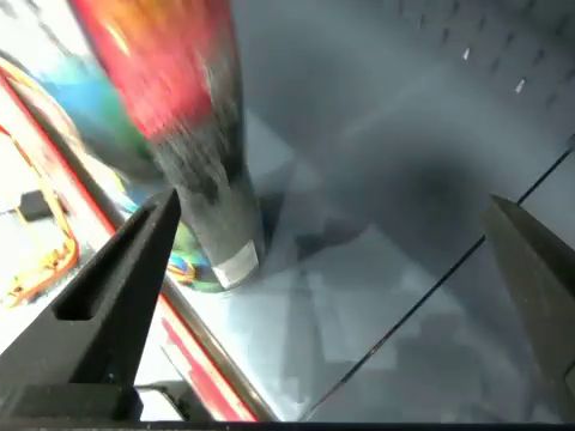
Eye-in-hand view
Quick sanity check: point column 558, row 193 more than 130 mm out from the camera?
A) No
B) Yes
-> B
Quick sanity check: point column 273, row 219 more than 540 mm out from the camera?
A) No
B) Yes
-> A
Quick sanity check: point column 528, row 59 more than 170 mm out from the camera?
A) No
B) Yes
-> B
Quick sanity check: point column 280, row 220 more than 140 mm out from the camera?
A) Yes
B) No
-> A
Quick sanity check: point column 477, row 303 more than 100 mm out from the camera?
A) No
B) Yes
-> B
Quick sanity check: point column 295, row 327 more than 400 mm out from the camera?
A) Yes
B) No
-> B
